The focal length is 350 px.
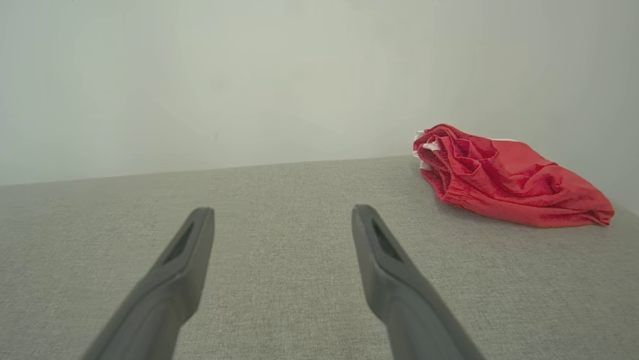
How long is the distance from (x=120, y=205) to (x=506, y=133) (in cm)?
62.6

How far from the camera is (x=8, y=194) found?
418 mm

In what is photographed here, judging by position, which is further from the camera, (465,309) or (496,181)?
(496,181)

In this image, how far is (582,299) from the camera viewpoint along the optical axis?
24.9cm

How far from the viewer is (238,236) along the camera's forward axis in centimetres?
30.9

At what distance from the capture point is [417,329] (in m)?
0.071

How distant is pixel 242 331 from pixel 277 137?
1.398 feet

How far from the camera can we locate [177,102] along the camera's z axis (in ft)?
1.868

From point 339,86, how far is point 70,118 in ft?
1.542

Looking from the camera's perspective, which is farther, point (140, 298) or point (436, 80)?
point (436, 80)

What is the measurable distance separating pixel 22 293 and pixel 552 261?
419 millimetres

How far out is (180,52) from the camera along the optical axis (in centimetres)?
53.6

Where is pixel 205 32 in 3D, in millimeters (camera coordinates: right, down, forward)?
(-178, -232, 526)

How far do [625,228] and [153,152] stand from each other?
25.64 inches

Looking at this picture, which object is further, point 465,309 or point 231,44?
point 231,44

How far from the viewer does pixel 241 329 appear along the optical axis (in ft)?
0.735

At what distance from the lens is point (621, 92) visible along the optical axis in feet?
2.043

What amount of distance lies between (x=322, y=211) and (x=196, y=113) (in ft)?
1.153

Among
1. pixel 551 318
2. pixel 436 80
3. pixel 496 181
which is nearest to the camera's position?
pixel 551 318

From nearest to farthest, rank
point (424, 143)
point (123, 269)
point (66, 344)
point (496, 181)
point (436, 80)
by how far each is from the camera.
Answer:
point (66, 344)
point (123, 269)
point (496, 181)
point (424, 143)
point (436, 80)

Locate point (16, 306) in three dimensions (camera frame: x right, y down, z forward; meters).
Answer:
(-0.229, 0.096, 0.238)

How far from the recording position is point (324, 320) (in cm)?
23.0

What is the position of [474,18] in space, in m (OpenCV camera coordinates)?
(0.240, -0.253, 0.550)
